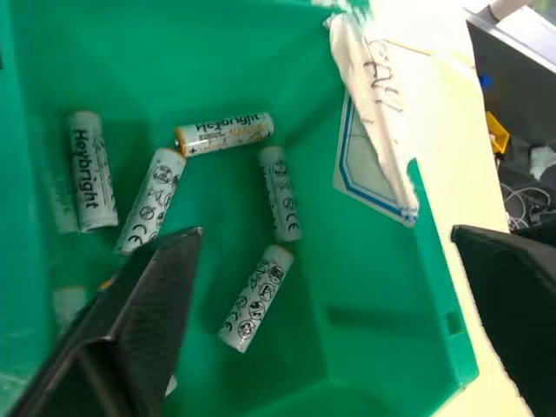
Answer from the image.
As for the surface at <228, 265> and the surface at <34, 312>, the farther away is the surface at <228, 265>.
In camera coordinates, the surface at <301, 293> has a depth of 207 mm.
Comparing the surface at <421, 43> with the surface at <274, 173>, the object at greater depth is the surface at <421, 43>.
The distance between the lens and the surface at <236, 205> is 201 mm.
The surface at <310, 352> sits 200 mm from the camera.
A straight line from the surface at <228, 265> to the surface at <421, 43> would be 320 mm long.
